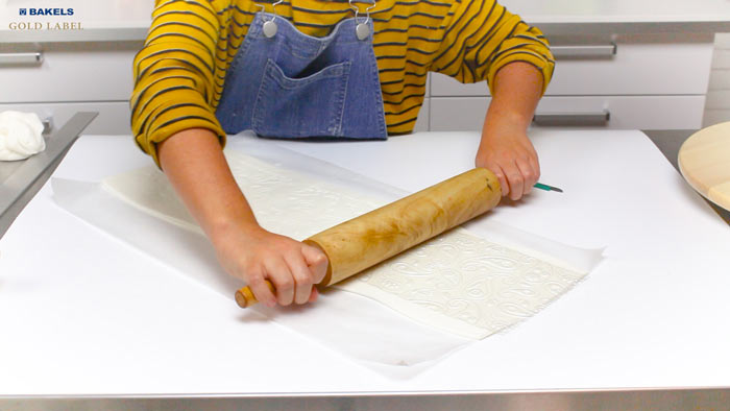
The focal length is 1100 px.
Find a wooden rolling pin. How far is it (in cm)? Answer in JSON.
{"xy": [398, 226], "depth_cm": 132.9}
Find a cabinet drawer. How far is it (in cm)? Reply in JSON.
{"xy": [614, 72], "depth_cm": 263.3}
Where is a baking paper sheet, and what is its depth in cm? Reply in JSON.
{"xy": [333, 309], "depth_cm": 123.9}
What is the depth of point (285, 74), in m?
1.77
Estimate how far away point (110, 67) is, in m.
2.57
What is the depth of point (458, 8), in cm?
181.4
